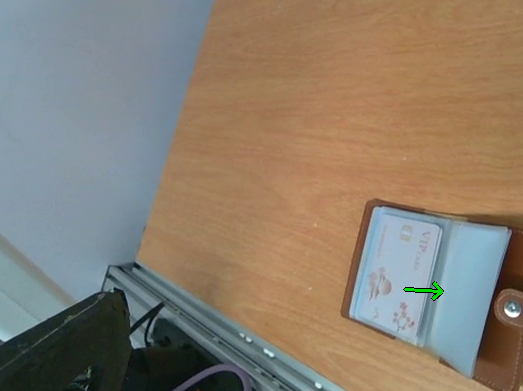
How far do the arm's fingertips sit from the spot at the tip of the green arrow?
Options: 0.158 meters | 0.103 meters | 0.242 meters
0.242 meters
